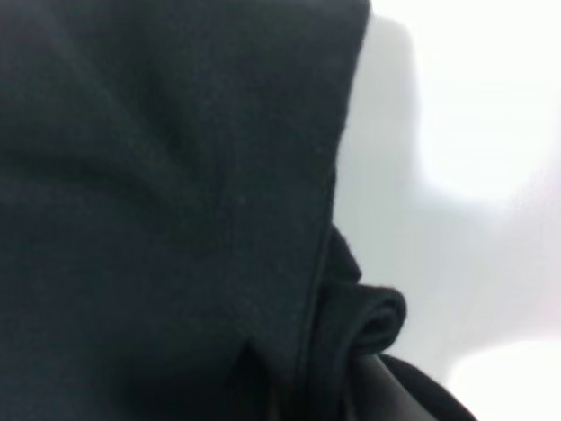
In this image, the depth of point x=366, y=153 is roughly 174 millimetres.
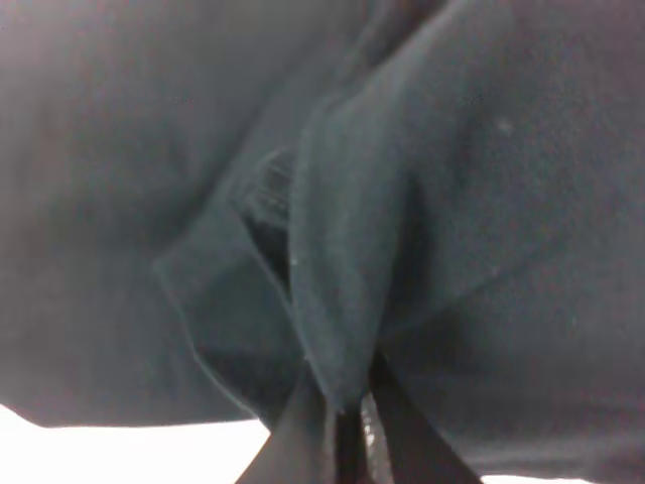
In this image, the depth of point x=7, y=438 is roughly 289 millimetres.
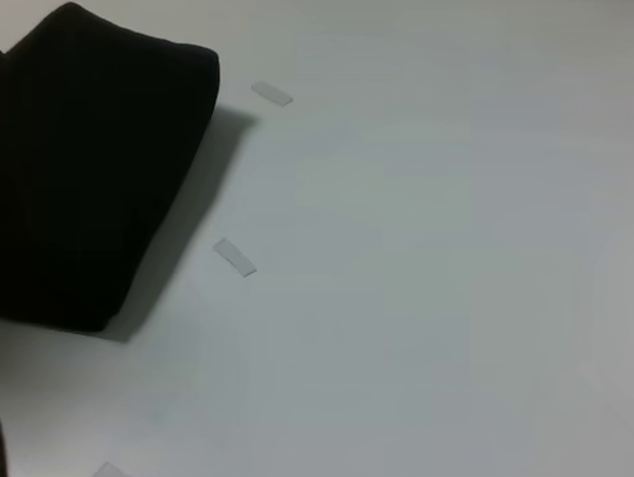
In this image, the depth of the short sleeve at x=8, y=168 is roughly 450 millimetres.
